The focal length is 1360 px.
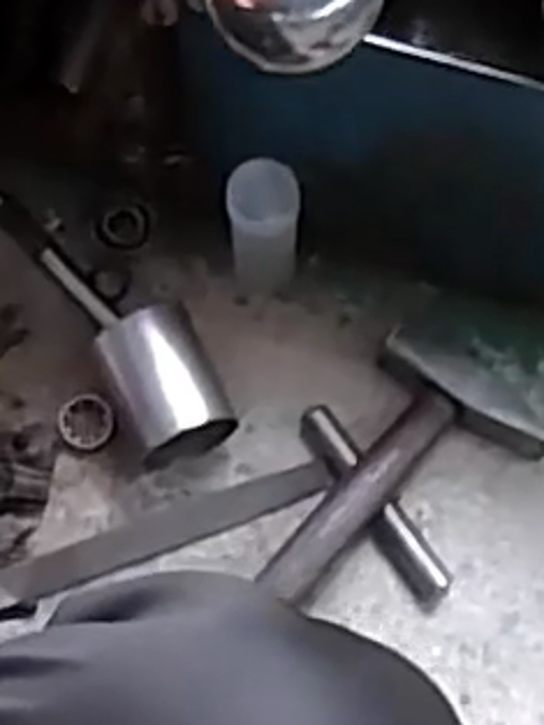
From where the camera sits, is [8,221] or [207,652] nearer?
[207,652]

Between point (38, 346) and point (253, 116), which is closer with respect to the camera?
point (253, 116)

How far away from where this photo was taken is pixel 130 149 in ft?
3.027

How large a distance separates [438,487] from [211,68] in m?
0.305

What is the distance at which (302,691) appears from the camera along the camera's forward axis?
0.328m

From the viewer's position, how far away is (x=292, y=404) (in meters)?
0.893

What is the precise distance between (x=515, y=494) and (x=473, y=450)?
0.129 feet

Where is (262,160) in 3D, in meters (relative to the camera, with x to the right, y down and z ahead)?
(-0.005, -0.121, 0.817)

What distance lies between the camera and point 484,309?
3.034 ft

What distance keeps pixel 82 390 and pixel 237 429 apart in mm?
106

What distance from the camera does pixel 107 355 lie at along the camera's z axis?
852 mm

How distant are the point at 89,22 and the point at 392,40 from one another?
0.256 m

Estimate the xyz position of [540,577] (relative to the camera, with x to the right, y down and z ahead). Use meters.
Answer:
(0.171, 0.137, 0.858)

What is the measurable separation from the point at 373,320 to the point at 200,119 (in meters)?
0.185

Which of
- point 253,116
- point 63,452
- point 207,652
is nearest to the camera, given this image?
point 207,652

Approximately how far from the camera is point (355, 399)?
2.919 ft

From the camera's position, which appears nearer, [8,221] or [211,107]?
[211,107]

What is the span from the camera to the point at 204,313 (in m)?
0.918

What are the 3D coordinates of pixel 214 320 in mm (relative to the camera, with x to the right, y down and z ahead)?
(-39, -28, 918)

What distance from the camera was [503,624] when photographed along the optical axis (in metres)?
0.850

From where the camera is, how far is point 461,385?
887mm

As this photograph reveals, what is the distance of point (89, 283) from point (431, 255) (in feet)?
0.764

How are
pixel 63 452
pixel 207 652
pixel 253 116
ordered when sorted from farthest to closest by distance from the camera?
pixel 63 452
pixel 253 116
pixel 207 652
